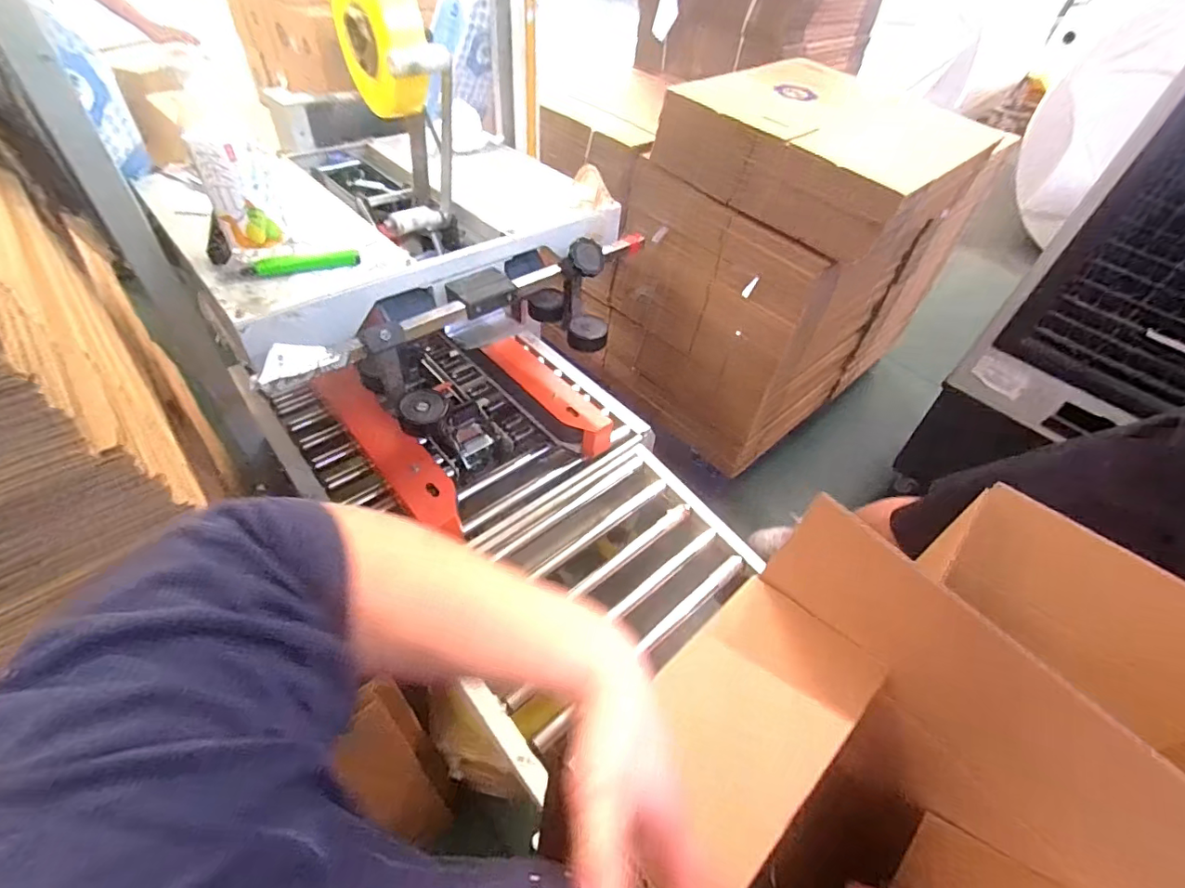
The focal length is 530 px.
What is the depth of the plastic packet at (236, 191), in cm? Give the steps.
Endpoints: (215, 133), (258, 250)
True span ≈ 16.5 cm
Span in the image = √((258 - 215)² + (250 - 133)²) = 125 px
Distance from the camera = focal length · true span / span in the image = 530 · 16.5 / 125 = 70.0 cm
